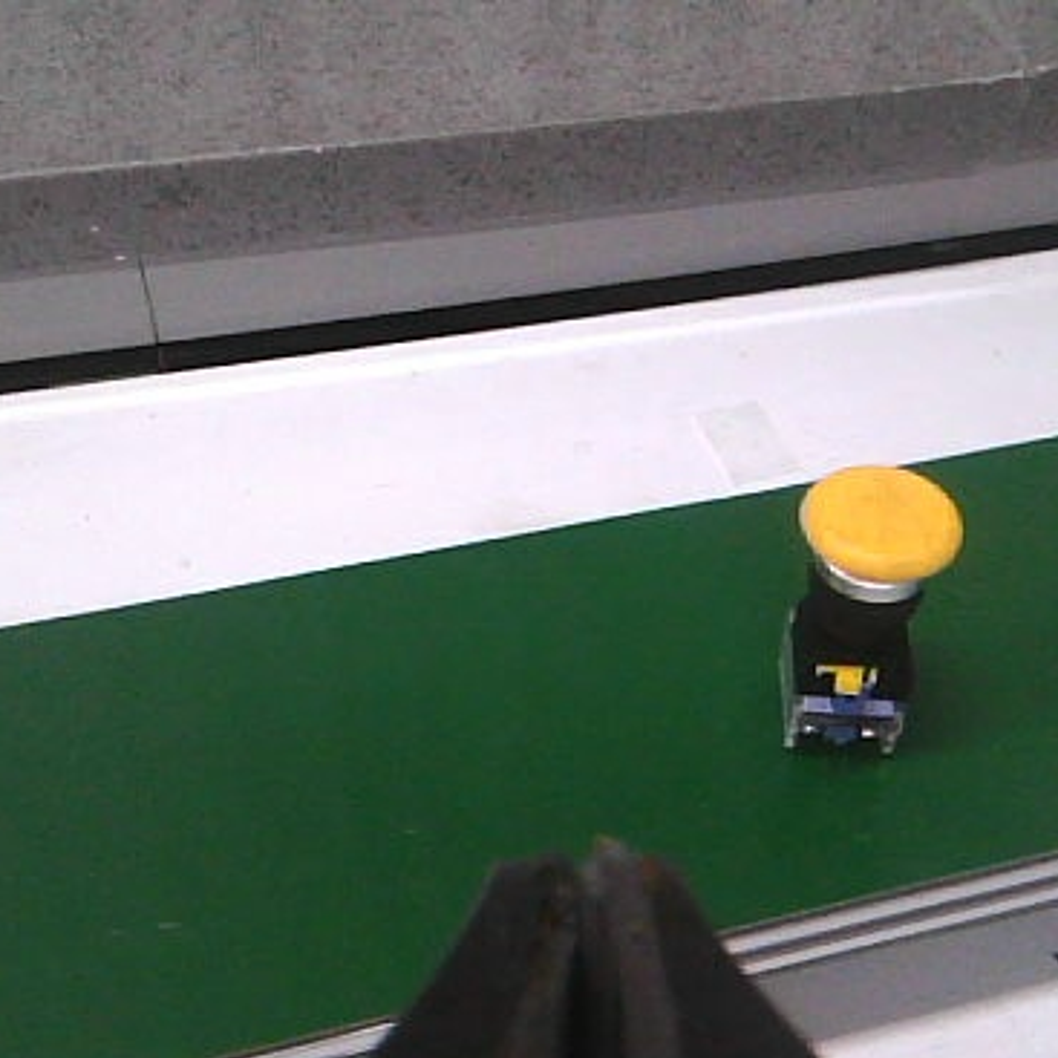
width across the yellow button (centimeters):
4
